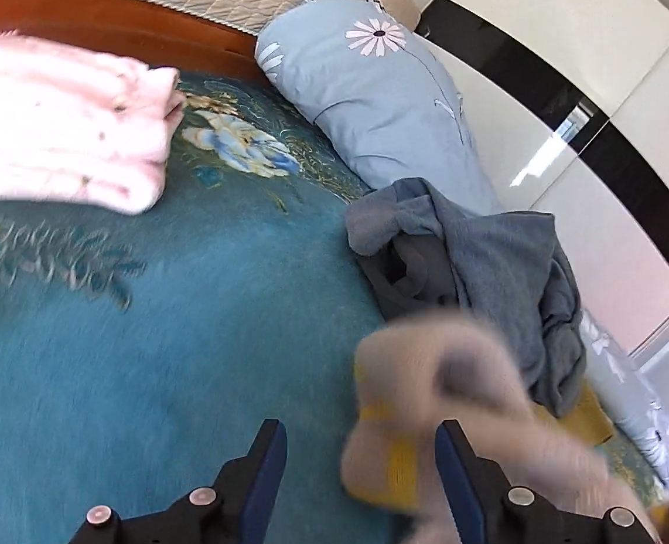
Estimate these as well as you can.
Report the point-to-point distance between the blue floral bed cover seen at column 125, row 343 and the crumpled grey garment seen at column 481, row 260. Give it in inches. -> Around 10.0 inches.
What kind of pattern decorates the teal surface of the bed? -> A floral pattern
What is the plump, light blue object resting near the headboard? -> A pillow
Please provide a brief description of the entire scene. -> The photo shows a bed with a teal floral cover, viewed from just behind two dark gripper fingers. A folded pink textile, a pillow and crumpled grey fabric lie on the bed, and a blurred beige and yellow textile is in the foreground. Glossy white panels with a black band stand beside the bed.
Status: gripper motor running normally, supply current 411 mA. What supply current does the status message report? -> The reported supply current is 411 mA.
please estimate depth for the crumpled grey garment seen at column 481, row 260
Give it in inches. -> Around 10.6 inches.
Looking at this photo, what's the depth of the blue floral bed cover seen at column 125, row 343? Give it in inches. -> Around 6.3 inches.
